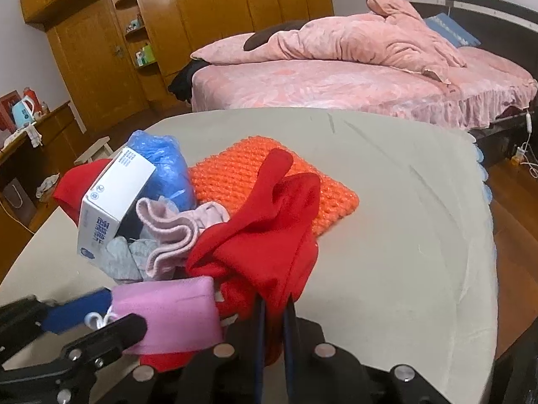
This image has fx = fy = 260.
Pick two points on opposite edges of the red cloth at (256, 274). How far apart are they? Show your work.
Real size: about 8.5 cm
Endpoints: (222, 316), (319, 199)
Apparent size = sqrt((319 - 222)^2 + (316 - 199)^2) = 152 px
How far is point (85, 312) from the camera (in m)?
0.130
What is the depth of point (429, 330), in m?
0.120
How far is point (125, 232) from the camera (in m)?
0.154
